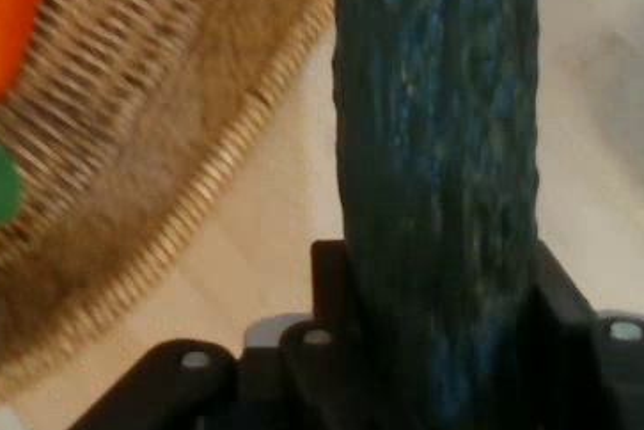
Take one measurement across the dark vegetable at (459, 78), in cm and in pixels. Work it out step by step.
Real size ≈ 2.7 cm
Endpoints: (336, 79), (536, 78)
Size in the image = √((536 − 336)² + (79 − 78)²) = 200 px
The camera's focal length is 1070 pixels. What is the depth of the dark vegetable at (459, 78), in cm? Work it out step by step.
Depth = focal length × real size / size in the image = 1070 × 2.7 / 200 = 14.4 cm
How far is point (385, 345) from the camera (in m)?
0.151
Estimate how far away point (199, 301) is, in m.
0.348
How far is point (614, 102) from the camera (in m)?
0.369
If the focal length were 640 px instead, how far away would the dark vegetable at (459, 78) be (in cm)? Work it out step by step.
Depth = focal length × real size / size in the image = 640 × 2.7 / 200 = 8.6 cm
